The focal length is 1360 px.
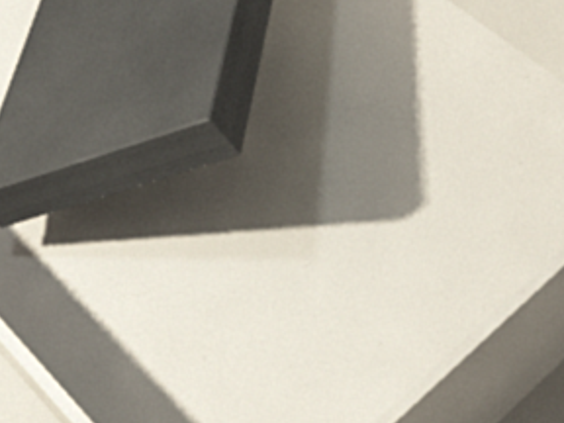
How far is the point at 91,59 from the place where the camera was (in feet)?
1.884

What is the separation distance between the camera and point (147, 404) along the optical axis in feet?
1.779

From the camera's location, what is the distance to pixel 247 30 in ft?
1.782

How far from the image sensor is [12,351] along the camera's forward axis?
481 mm

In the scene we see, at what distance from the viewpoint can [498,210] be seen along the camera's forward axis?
0.563 meters
